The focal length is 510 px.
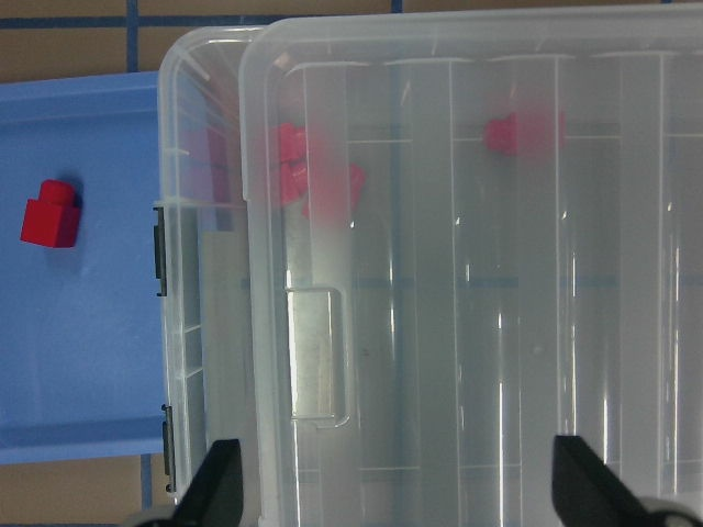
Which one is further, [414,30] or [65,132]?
[65,132]

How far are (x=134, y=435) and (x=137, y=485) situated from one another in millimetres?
55

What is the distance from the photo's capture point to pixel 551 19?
0.776 ft

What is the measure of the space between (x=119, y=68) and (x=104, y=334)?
0.236 meters

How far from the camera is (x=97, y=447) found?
17.01 inches

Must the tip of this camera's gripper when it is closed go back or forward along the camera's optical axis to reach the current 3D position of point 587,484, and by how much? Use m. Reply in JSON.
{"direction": "back", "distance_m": 0.039}

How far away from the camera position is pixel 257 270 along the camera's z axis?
0.239 m

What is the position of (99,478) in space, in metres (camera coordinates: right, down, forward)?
(-0.231, 0.194, 0.456)

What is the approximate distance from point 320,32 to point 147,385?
35.0 centimetres

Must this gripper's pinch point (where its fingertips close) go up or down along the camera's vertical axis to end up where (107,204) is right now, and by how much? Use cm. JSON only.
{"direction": "up", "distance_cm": 11.0}

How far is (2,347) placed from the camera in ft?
1.493

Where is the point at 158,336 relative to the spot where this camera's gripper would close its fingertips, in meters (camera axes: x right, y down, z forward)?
(-0.188, 0.007, 0.291)

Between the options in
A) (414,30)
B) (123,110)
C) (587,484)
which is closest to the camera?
(587,484)

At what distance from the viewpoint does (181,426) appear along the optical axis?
0.818ft

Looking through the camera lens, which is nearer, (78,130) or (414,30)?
(414,30)

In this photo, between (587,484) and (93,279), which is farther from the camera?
(93,279)

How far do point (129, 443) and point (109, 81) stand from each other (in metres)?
0.302

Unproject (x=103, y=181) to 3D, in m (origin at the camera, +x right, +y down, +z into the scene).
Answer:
(-0.223, -0.071, 0.448)

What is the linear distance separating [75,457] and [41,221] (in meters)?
0.203

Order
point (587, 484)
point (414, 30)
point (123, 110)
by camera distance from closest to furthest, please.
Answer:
point (587, 484) < point (414, 30) < point (123, 110)

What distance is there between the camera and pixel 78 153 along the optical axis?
44.7cm

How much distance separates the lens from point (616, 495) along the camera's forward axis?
0.112 meters

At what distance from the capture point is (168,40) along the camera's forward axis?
0.442 m

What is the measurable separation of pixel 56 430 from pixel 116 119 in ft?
0.923

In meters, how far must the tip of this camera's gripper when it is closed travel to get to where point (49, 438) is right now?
0.409

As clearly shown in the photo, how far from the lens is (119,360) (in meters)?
0.454

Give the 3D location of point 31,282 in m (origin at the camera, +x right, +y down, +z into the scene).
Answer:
(-0.290, 0.018, 0.452)
